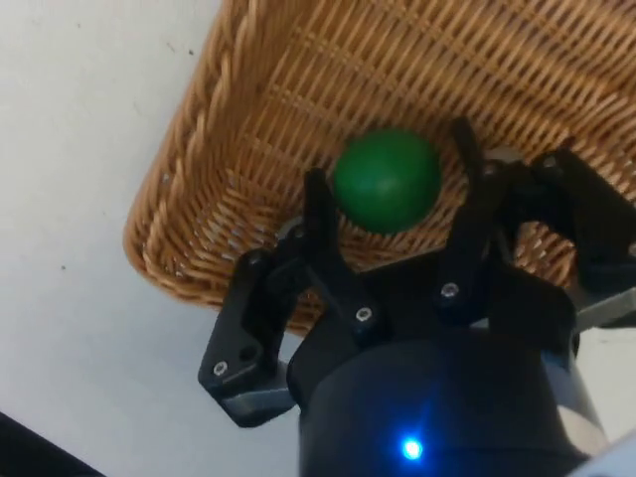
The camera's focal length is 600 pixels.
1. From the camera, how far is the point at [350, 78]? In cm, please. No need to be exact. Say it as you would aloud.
twenty-six centimetres
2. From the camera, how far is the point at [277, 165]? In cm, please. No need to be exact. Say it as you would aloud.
twenty-nine centimetres
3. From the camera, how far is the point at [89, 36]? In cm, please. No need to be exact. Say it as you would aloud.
twenty-six centimetres
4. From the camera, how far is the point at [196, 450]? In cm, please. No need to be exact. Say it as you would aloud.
fifty-three centimetres
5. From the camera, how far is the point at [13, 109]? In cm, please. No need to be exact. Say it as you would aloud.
twenty-nine centimetres
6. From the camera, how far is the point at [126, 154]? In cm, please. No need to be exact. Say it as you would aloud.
thirty-one centimetres
